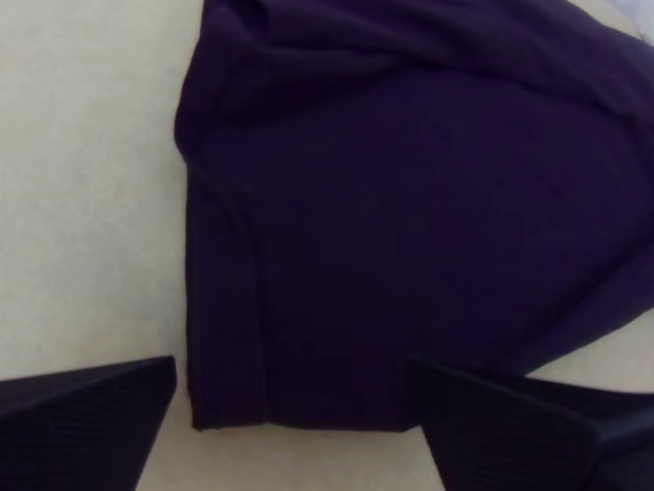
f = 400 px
What's the depth of the spot at pixel 213,240 in this frame? Don't use digits. -> Fourteen centimetres
The spot at pixel 356,119 or the spot at pixel 223,265: which one is nearer the camera? -> The spot at pixel 223,265
camera to the spot at pixel 40,168 distance pls
Don't use digits. -> Thirteen centimetres
How far from the spot at pixel 40,168 is the spot at pixel 504,440? Don't use digits. -> Eighteen centimetres
Please determine whether the spot at pixel 525,138 is closer to the camera than the spot at pixel 233,137. -> Nope
Can you tell if the spot at pixel 504,440 is more than 10 centimetres away from the camera? -> Nope
